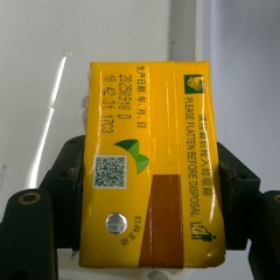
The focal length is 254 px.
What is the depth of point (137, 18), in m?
0.220
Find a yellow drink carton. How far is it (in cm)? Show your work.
Location: (152, 169)
Opposite edges: (84, 164), (217, 164)
Size in the image = 217 − 84 = 133 px
Real size ≈ 4.2 cm
Depth = focal length × real size / size in the image = 254 × 4.2 / 133 = 8.0 cm
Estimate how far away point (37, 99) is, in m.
0.204
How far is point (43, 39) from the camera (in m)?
0.220
